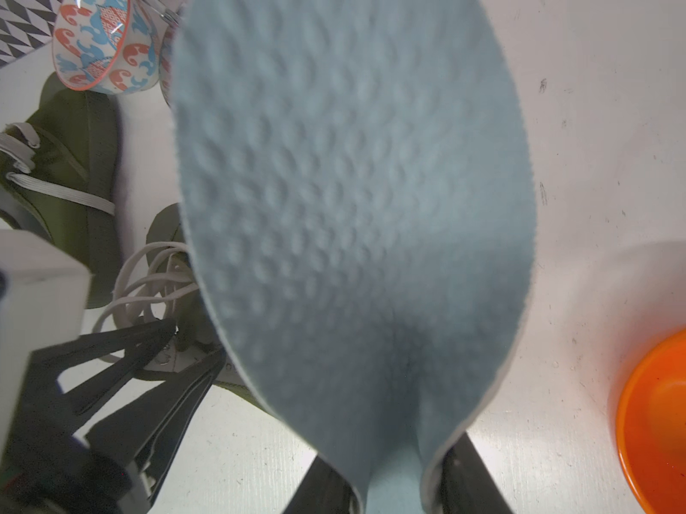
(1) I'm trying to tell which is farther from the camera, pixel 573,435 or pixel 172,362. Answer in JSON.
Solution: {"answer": "pixel 172,362"}
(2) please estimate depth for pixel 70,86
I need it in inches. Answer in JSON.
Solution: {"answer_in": 13.2}
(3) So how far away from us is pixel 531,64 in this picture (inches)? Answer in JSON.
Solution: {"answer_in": 8.4}
